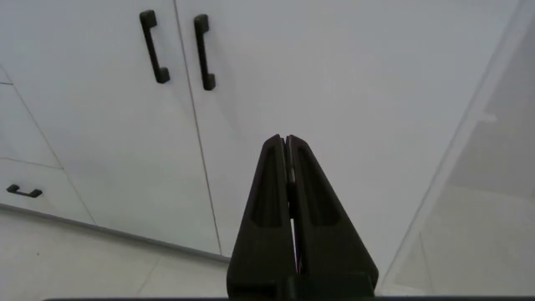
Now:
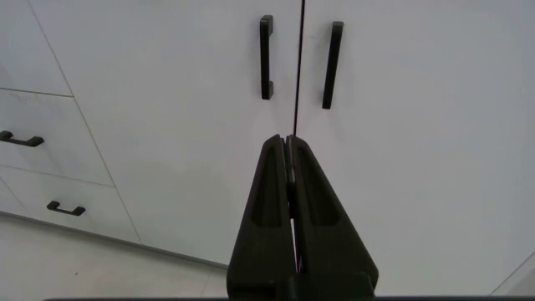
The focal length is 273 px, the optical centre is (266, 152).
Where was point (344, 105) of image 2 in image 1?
[226, 89]
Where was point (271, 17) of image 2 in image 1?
[152, 11]
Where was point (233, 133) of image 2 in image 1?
[146, 116]
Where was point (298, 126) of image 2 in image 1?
[195, 109]
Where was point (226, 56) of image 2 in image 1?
[125, 46]
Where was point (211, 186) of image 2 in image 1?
[139, 167]
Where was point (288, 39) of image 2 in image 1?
[169, 30]
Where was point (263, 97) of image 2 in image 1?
[159, 82]
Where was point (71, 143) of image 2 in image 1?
[18, 128]
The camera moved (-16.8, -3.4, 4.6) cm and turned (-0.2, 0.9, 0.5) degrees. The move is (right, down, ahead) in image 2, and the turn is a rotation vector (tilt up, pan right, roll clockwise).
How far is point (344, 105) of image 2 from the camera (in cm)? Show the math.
Same point in image 1: (226, 89)
Lens distortion: small
Corrected for the turn = (226, 89) rotated by (0.2, -0.9, -0.5) degrees = (221, 88)
Disparity in x = 221 - 344 = -123 px
Pixels from centre = 221 - 266 = -45 px
Depth = (focal length × move right - pixels from centre × move ahead) / disparity = (273 × (-16.8) - (-45) × 4.6) / (-123) = (-4586.4 - (-207)) / (-123) = -4379.4 / (-123) = 35.6 cm
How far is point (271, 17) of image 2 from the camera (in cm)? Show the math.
Same point in image 1: (152, 11)
Lens distortion: small
Corrected for the turn = (152, 11) rotated by (0.2, -0.9, -0.5) degrees = (145, 10)
Disparity in x = 145 - 271 = -126 px
Pixels from centre = 145 - 266 = -121 px
Depth = (focal length × move right - pixels from centre × move ahead) / disparity = (273 × (-16.8) - (-121) × 4.6) / (-126) = (-4586.4 - (-556.6)) / (-126) = -4029.8 / (-126) = 32.0 cm
